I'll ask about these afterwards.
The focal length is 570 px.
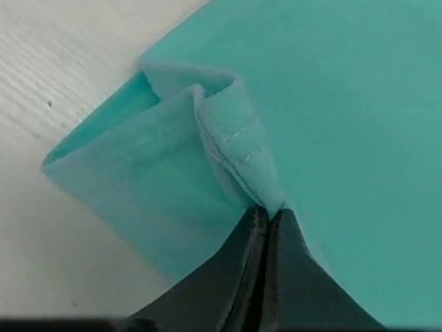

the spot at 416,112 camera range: 306 millimetres
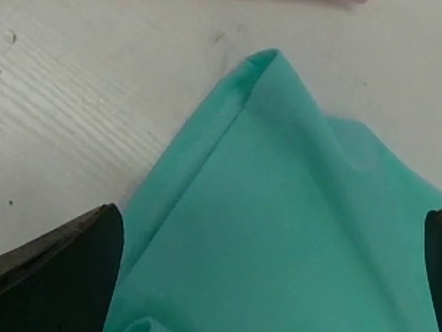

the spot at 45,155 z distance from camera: 256 millimetres
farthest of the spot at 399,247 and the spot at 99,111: The spot at 399,247
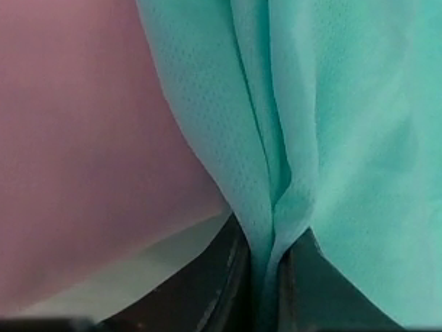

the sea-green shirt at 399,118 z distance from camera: 225 millimetres
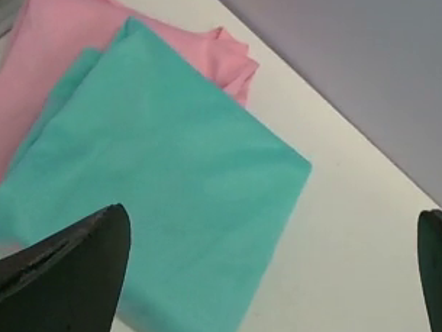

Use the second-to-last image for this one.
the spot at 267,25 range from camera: 164 millimetres
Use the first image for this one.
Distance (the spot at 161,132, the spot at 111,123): 34 millimetres
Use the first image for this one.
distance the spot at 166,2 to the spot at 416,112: 146 millimetres
